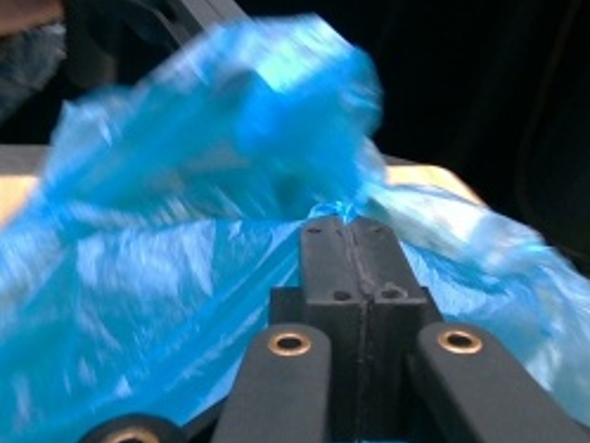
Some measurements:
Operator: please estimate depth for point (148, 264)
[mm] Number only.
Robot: 139
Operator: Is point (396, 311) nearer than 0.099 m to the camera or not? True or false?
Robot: true
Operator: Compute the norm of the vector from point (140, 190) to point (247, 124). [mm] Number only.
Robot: 40
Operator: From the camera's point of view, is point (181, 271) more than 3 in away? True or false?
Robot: true
